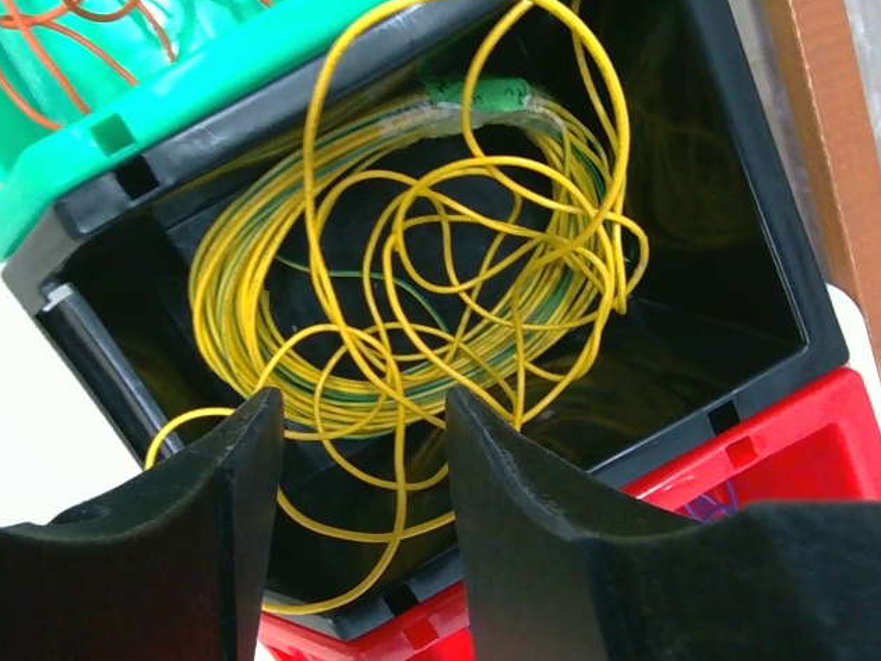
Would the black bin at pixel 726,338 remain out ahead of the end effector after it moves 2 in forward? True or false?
false
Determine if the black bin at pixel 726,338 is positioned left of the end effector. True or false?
false
